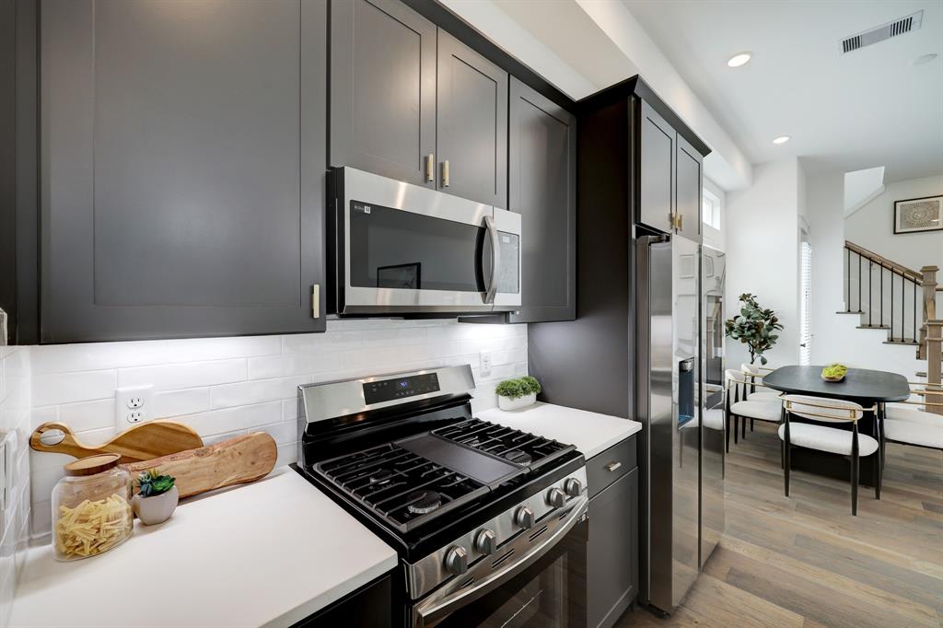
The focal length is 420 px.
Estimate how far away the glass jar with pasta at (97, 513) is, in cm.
91.7
